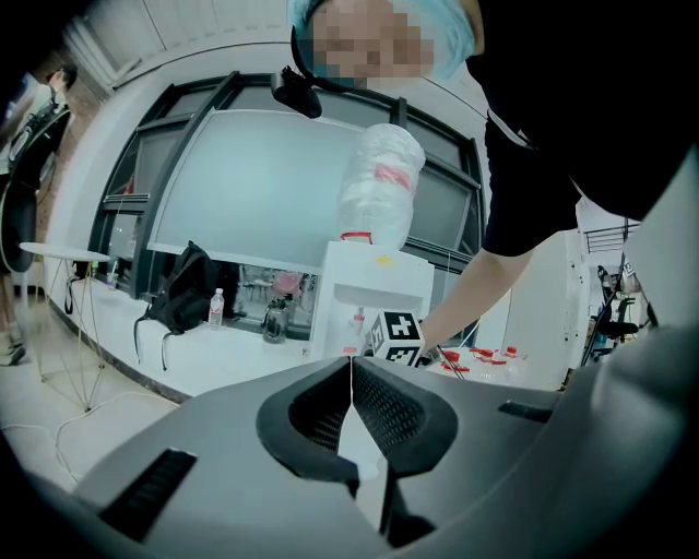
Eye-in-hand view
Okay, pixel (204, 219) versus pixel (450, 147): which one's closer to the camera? pixel (204, 219)
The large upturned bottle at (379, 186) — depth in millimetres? 466
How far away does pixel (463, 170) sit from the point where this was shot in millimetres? 1283
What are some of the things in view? A backpack, a round table, windows, a water bottle, a marker cube and people
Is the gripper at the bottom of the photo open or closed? Closed or nearly closed
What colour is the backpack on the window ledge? The backpack is black.
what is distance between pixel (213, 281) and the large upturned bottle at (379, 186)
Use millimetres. 994
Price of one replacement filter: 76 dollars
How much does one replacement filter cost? One replacement filter costs 76 dollars.
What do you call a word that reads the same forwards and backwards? A word that reads the same both ways is called a palindrome.
